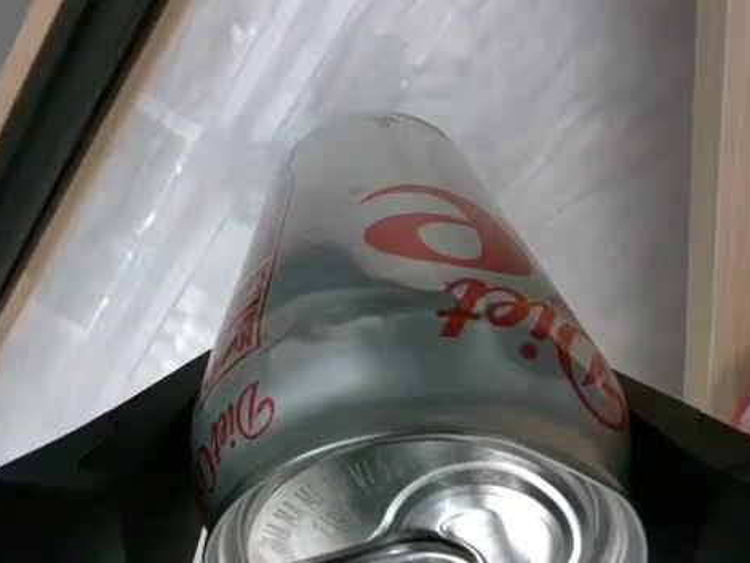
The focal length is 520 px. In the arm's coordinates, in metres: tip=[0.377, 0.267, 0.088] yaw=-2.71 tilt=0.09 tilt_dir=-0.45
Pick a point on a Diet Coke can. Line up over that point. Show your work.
Diet Coke can: pixel (411, 355)
Going straight down, the gripper lands at: (375, 370)
Error right in the picture ≈ 0.002 m
Error up in the picture ≈ 0.022 m
Picture right, in the arm's axes = (cos(yaw), sin(yaw)) = (cos(-2.71), sin(-2.71)) = (-0.908, -0.418)
Picture up, in the arm's axes = (-sin(yaw), cos(yaw)) = (0.418, -0.908)
Move = error right × picture right + error up × picture up = 0.002 × (-0.908, -0.418) + 0.022 × (0.418, -0.908) = (0.007, -0.021) m
Goal = tip + move = (0.377, 0.267) + (0.007, -0.021) = (0.384, 0.246) m
Distance to move = √(0.007² + (-0.021)²) = 0.022 m
Already lined up (within 0.02 m)? 0.022 ≥ 0.02, so no
